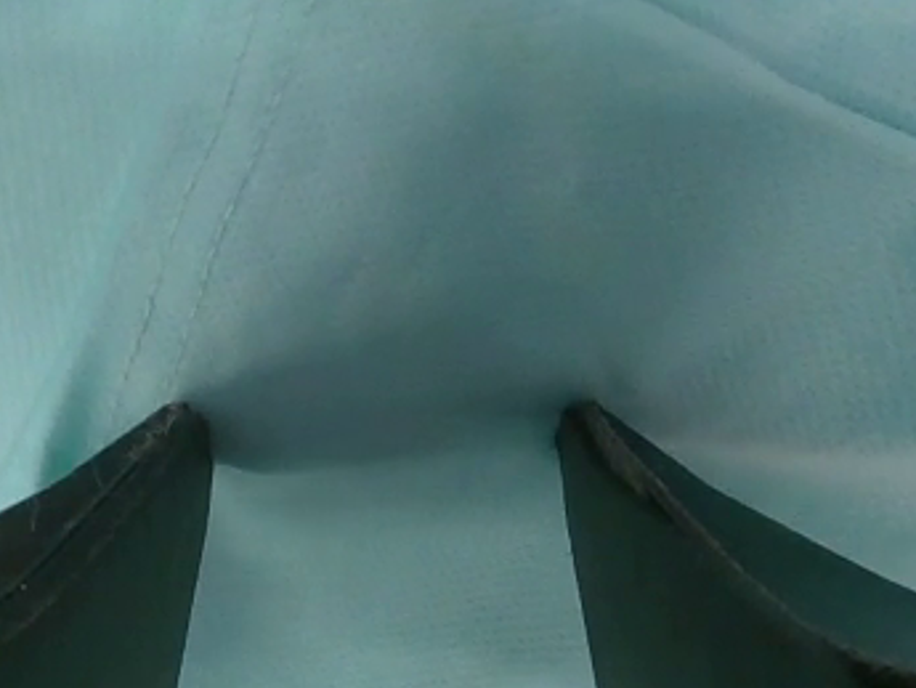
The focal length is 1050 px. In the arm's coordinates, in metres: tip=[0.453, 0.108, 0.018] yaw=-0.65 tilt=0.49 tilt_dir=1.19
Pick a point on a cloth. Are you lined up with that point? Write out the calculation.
Cloth: at (378, 57)
Spot straight below the gripper: (380, 426)
Gap right in the picture ≈ 0.000 m
Gap up in the picture ≈ 0.053 m
Picture right, in the arm's axes = (cos(yaw), sin(yaw)) = (cos(-0.65), sin(-0.65)) = (0.796, -0.605)
Picture up, in the arm's axes = (-sin(yaw), cos(yaw)) = (0.605, 0.796)
Move = gap right · picture right + gap up · picture up = 0.000 · (0.796, -0.605) + 0.053 · (0.605, 0.796) = (0.032, 0.042) m
Target = tip + move = (0.453, 0.108) + (0.032, 0.042) = (0.485, 0.150) m
Length of the move = √(0.032² + 0.042²) = 0.053 m
Lined up (within 0.02 m)? 0.053 ≥ 0.02, so no
